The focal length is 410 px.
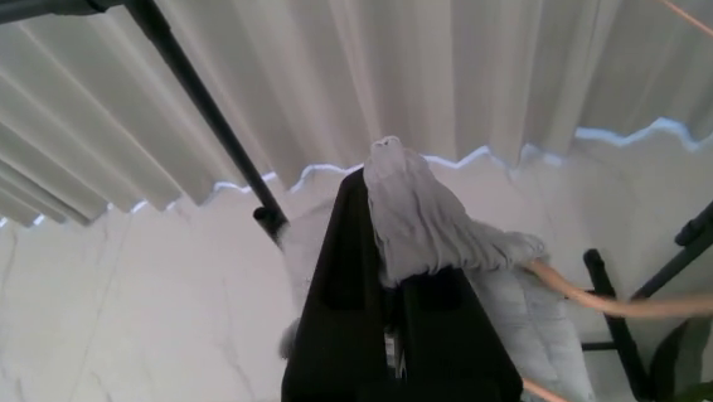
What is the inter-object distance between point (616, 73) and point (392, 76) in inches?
25.19

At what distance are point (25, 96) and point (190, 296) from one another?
0.818 meters

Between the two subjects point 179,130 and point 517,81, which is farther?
point 179,130

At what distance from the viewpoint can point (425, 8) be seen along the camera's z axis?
1008 millimetres

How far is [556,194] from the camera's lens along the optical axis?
1361 millimetres

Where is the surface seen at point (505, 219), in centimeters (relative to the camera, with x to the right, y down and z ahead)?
(48.7, 6.1, 134.8)

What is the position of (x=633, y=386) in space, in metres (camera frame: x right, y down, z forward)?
(0.693, 0.464, 1.048)

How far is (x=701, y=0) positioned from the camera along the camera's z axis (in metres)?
0.988

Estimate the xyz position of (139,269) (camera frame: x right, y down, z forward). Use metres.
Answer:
(-0.825, 0.259, 1.515)

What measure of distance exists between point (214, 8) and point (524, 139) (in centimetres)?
101.6

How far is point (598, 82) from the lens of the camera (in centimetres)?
120.0

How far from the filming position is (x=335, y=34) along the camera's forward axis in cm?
108.2

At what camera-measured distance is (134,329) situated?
1392mm

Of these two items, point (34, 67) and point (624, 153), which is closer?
point (34, 67)

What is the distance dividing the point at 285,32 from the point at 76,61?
0.607 m

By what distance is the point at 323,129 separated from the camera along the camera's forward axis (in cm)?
137.1

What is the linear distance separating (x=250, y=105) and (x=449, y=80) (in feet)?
1.983

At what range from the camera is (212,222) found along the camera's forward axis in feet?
5.130

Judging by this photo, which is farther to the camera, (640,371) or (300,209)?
(300,209)

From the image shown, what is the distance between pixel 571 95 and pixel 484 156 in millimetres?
360

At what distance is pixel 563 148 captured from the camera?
1.379 metres
